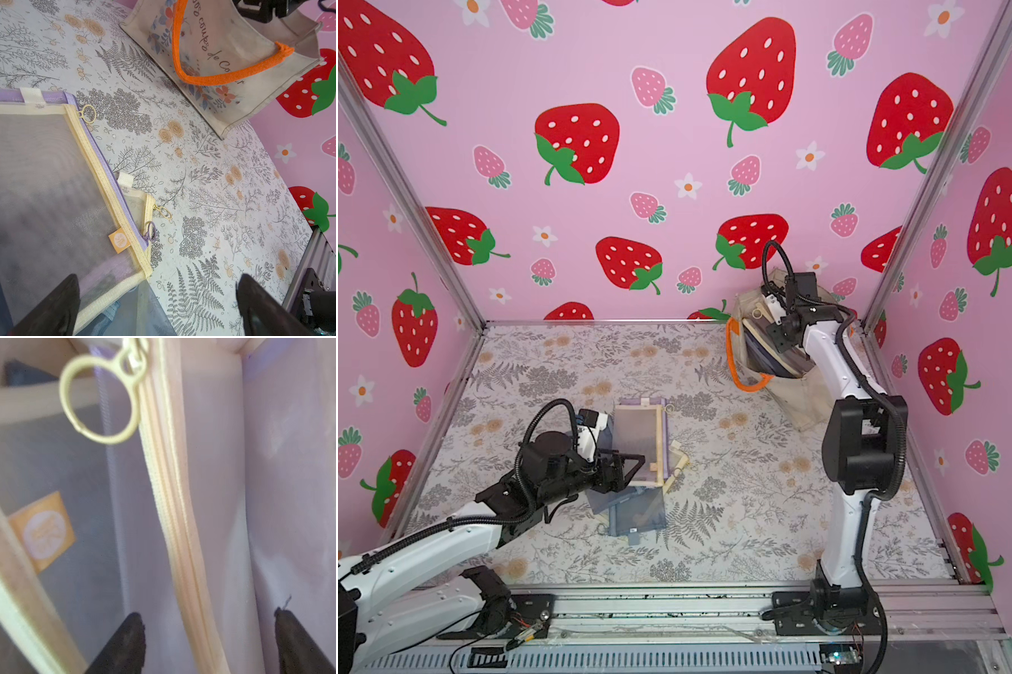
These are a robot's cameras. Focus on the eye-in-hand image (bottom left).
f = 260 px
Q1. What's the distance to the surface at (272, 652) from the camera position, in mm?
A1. 162

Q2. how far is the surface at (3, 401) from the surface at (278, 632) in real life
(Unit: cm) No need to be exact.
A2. 12

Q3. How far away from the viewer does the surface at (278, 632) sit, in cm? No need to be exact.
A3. 9

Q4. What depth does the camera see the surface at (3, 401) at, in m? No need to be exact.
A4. 0.08

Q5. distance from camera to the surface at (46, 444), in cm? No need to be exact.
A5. 10

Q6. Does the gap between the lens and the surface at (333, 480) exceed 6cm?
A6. yes

